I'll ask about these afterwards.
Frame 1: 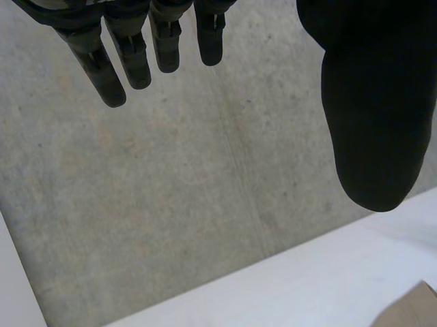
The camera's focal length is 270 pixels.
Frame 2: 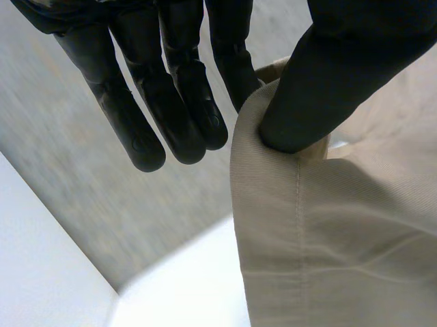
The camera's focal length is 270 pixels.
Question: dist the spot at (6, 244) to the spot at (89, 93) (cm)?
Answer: ~38.0 cm

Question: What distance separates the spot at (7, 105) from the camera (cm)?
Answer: Maybe 64.5 cm.

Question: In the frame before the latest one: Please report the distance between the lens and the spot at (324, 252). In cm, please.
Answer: Roughly 68.2 cm.

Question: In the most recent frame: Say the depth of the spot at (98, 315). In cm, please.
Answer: The spot at (98, 315) sits about 62.3 cm away.

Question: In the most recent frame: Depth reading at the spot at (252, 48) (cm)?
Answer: Roughly 71.8 cm.

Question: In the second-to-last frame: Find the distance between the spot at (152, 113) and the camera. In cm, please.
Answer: Roughly 66.5 cm from the viewpoint.

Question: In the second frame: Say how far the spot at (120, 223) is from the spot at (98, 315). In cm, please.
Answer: I get 22.4 cm.

